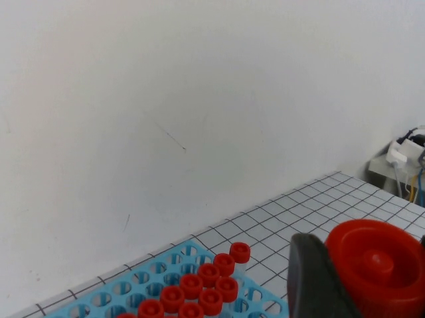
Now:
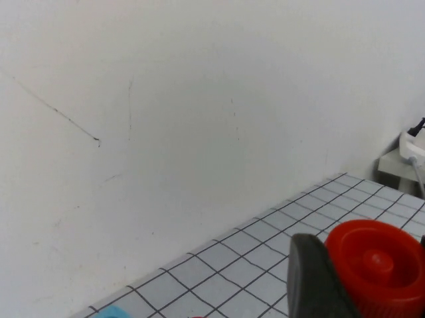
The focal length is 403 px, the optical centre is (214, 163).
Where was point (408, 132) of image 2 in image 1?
[397, 140]
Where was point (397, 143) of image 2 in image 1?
[387, 149]
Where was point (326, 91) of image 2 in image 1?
[326, 114]
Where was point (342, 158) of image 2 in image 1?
[337, 160]
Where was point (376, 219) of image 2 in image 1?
[355, 206]
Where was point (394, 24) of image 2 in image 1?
[383, 64]
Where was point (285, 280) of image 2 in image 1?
[286, 239]
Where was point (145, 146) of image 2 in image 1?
[208, 152]
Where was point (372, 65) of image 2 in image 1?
[364, 94]
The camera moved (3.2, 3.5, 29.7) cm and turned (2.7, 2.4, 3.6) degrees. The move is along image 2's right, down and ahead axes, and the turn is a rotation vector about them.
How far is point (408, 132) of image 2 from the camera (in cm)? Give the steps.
In image 1: (397, 140)
Lens distortion: small
With the camera's turn undone = (397, 140) rotated by (-2.7, -2.4, -3.6) degrees = (375, 149)
Disparity in x = 375 - 408 = -33 px
Pixels from centre = 375 - 214 = 161 px
Depth = (focal length * move right - pixels from centre * move ahead) / disparity = (403 * 3.2 - 161 * 29.7) / (-33) = (1289.6 - 4781.7) / (-33) = -3492.1 / (-33) = 105.8 cm
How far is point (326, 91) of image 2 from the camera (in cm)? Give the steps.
In image 1: (326, 114)
Lens distortion: small
With the camera's turn undone = (326, 114) rotated by (-2.7, -2.4, -3.6) degrees = (305, 127)
Disparity in y = 127 - 91 = 36 px
Pixels from centre = 127 - 163 = -36 px
Depth = (focal length * move down - pixels from centre * move ahead) / disparity = (403 * 3.5 - (-36) * 29.7) / 36 = (1410.5 - (-1069.2)) / 36 = 2479.7 / 36 = 68.9 cm
